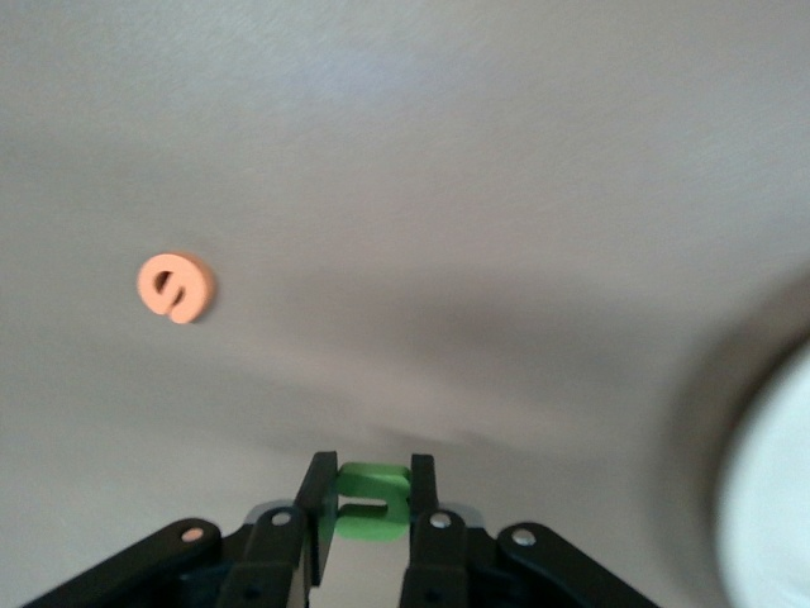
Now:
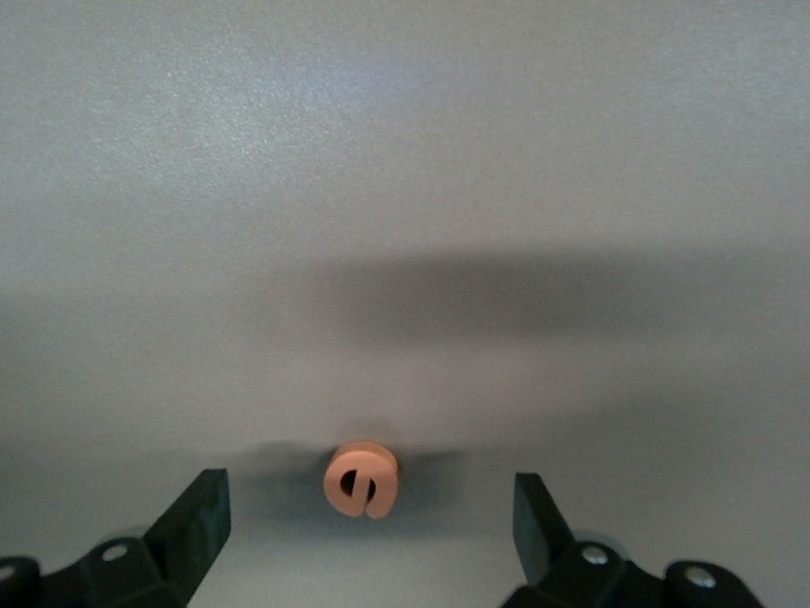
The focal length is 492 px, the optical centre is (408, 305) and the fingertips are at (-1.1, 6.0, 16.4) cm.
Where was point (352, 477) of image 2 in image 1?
[167, 277]
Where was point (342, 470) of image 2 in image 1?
[161, 267]
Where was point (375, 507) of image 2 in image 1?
[177, 312]
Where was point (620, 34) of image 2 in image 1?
out of view
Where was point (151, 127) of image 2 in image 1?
out of view
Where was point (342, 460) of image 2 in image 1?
[165, 258]
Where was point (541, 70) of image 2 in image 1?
out of view
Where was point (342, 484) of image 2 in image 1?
[156, 279]
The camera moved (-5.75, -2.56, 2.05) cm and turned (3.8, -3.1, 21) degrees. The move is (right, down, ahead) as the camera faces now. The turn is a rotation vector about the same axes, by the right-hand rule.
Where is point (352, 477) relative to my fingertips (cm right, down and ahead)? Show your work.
Same point in image 1: (167, 277)
Lens distortion: small
With the camera's turn undone = (167, 277) rotated by (-3.8, 3.1, -21) degrees = (209, 391)
Disparity in x = 209 − 352 = -143 px
Pixels from centre = 209 − 408 = -199 px
Depth = (focal length × move right − pixels from centre × move ahead) ÷ disparity = (492 × (-5.75) − (-199) × 2.05) ÷ (-143) = (-2829 − (-407.95)) ÷ (-143) = -2421.05 ÷ (-143) = 16.9 cm
Right of the camera = (x − centre x) × depth ÷ focal length = (352 − 408) × 16.9 ÷ 492 = -1.9 cm
Down from the camera = (y − centre y) × depth ÷ focal length = (477 − 305) × 16.9 ÷ 492 = 5.9 cm
From the fingertips = (right, down, depth) − fingertips = (-1.9, 5.9, 16.9) − (-1.1, 6.0, 16.4) = (-0.8, -0.1, 0.5) cm
Between the fingers? maybe
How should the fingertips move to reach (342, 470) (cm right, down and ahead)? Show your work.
Same point in image 1: (161, 267)
Lens distortion: small
With the camera's turn undone = (161, 267) rotated by (-3.8, 3.1, -21) degrees = (201, 384)
Disparity in x = 201 − 342 = -141 px
Pixels from centre = 201 − 408 = -207 px
Depth = (focal length × move right − pixels from centre × move ahead) ÷ disparity = (492 × (-5.75) − (-207) × 2.05) ÷ (-141) = (-2829 − (-424.35)) ÷ (-141) = -2404.65 ÷ (-141) = 17.1 cm
Right of the camera = (x − centre x) × depth ÷ focal length = (342 − 408) × 17.1 ÷ 492 = -2.3 cm
Down from the camera = (y − centre y) × depth ÷ focal length = (470 − 305) × 17.1 ÷ 492 = 5.7 cm
From the fingertips = (right, down, depth) − fingertips = (-2.3, 5.7, 17.1) − (-1.1, 6.0, 16.4) = (-1.2, -0.3, 0.7) cm
Between the fingers? maybe
